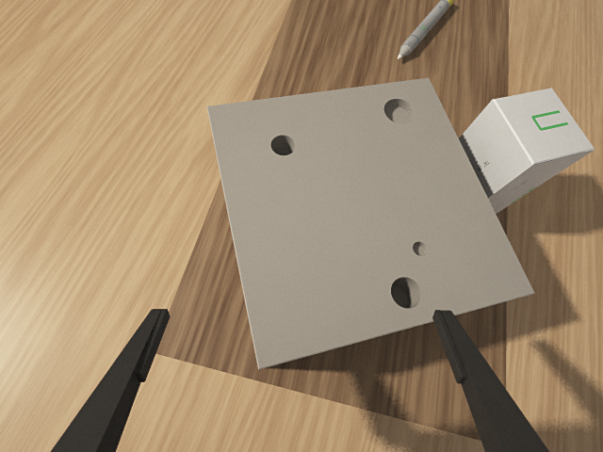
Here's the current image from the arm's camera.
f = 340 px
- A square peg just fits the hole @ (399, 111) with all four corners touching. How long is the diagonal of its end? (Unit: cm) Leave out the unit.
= 2
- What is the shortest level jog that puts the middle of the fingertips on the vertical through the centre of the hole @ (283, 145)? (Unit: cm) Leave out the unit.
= 9
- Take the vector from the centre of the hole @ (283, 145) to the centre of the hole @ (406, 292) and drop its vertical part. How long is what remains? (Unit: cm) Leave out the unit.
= 10
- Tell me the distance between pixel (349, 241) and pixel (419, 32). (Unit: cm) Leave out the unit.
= 26
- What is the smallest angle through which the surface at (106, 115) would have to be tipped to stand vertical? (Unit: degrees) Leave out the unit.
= 90
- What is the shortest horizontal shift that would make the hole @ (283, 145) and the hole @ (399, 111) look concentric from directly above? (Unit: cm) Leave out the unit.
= 7
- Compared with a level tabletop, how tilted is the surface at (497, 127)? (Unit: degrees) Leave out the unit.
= 90
